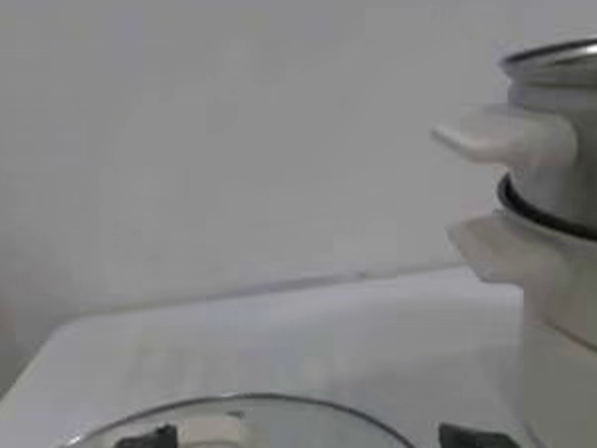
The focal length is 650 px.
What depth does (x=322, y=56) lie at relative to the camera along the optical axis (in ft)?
2.084

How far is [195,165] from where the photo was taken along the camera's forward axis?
656mm

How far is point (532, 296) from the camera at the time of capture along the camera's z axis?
33.0 centimetres

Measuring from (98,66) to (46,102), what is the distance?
0.204 feet

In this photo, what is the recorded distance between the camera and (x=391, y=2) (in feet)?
2.051

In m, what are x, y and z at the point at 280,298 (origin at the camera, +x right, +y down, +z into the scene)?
(-0.019, 0.077, 0.666)

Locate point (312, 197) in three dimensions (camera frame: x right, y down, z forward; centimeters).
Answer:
(1.3, -2.6, 67.1)

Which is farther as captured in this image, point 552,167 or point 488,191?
point 488,191

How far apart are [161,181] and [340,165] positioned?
18.0cm

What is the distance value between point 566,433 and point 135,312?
1.519 ft

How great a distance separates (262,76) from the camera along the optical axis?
637mm

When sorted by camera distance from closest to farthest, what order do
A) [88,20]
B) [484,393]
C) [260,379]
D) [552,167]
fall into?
[552,167] < [484,393] < [260,379] < [88,20]

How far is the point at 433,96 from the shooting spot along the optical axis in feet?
2.134

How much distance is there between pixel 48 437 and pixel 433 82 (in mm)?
467

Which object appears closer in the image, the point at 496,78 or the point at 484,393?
the point at 484,393

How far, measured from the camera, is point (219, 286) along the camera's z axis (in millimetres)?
691

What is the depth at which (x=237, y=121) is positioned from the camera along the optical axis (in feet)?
2.122

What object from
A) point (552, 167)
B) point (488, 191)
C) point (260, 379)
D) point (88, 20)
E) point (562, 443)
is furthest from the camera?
point (488, 191)

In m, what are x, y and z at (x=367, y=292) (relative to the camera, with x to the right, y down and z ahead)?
(0.069, 0.069, 0.652)

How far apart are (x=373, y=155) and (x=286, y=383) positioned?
0.881 feet

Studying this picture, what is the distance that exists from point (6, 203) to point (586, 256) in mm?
559

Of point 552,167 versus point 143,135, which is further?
point 143,135

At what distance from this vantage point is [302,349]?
0.547 meters
